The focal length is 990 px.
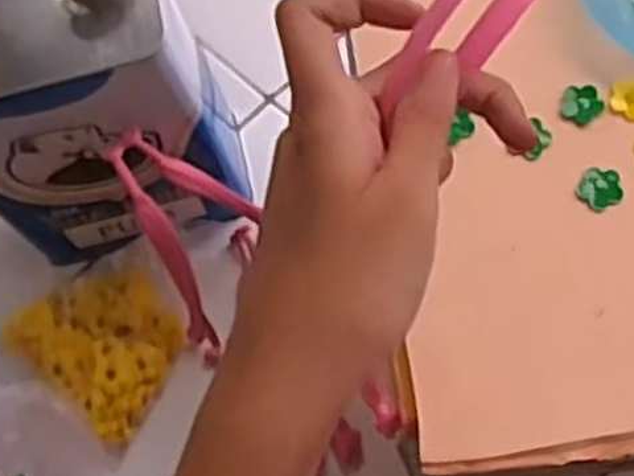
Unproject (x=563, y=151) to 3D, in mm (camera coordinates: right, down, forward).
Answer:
(131, -46, 509)

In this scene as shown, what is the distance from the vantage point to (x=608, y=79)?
0.515 meters

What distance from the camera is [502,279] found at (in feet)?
1.606

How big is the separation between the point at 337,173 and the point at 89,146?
41.1cm

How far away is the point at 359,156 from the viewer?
0.878ft

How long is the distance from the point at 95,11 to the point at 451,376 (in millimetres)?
308

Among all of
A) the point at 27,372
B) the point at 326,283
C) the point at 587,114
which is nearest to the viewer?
the point at 326,283

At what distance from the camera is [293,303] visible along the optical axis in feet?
0.864

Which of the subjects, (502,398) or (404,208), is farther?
(502,398)

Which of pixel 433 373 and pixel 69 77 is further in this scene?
pixel 69 77

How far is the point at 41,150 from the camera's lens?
0.647 m

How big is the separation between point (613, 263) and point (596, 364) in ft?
0.173

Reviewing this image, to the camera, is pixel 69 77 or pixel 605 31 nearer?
pixel 605 31

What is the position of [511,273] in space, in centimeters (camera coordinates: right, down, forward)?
(9.9, 1.8, 49.0)

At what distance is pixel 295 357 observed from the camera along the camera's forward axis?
0.848 ft

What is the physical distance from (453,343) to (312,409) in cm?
23.5

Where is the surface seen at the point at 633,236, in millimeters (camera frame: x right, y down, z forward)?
(162, -1, 487)

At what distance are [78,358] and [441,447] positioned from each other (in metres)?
0.351

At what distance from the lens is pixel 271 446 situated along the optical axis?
25.6 cm

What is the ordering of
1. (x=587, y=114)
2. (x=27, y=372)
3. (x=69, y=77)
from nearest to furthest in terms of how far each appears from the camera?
(x=587, y=114)
(x=69, y=77)
(x=27, y=372)

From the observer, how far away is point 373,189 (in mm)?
262

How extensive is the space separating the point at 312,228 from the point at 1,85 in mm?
386

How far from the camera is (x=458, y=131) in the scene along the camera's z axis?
52.0 cm
